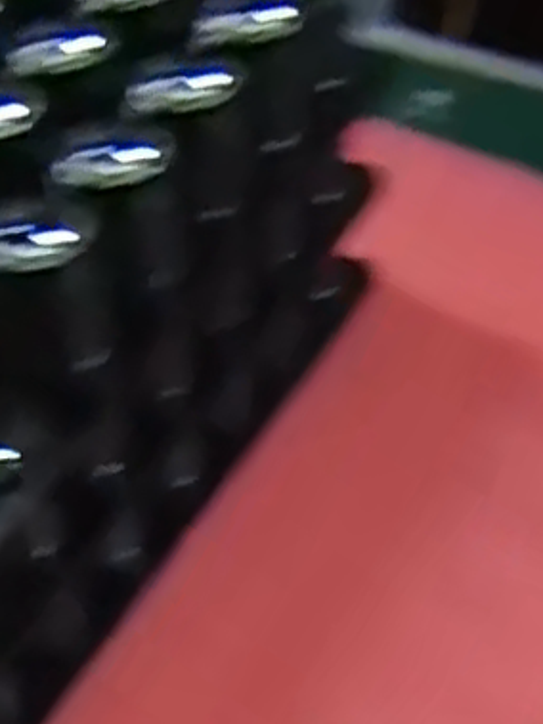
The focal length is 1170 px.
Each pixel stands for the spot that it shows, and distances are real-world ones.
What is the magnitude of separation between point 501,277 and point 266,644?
0.14 metres

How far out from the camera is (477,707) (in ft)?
0.84

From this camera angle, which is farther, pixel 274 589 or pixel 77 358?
pixel 274 589

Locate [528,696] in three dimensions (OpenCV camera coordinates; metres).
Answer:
(0.058, 0.075, 0.260)

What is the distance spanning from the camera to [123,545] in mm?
278

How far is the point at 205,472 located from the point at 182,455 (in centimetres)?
1.6

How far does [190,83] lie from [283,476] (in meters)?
0.09

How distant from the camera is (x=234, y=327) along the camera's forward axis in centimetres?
28.6

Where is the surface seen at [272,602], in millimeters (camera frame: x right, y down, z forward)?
(0, 56, 266)

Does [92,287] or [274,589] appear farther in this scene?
[274,589]

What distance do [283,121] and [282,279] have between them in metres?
0.04

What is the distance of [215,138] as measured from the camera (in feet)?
0.82

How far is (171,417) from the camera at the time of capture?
274mm

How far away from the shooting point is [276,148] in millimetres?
274

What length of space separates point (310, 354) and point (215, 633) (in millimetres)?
101

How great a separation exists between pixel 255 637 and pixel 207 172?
103 millimetres

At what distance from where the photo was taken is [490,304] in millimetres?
335

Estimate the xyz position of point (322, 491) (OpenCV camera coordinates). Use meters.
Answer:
(0.012, 0.031, 0.283)

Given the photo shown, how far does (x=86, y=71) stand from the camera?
0.26 metres

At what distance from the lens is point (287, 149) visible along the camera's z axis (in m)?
0.28
